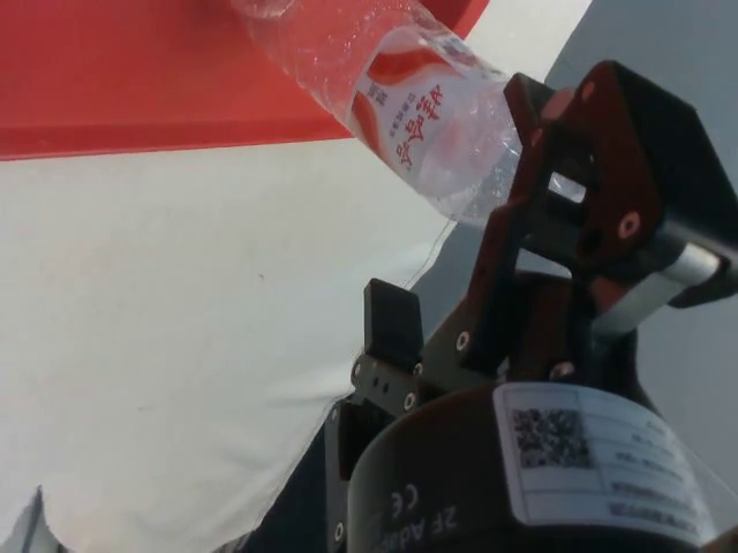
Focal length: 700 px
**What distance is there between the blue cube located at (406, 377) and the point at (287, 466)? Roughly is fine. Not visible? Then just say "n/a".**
n/a

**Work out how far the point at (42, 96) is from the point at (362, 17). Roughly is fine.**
roughly 16 cm

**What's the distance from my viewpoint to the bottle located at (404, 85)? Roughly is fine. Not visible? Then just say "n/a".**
29 cm or so.

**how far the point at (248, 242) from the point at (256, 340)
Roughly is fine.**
I'd say 15 cm.

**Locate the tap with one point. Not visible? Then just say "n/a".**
n/a

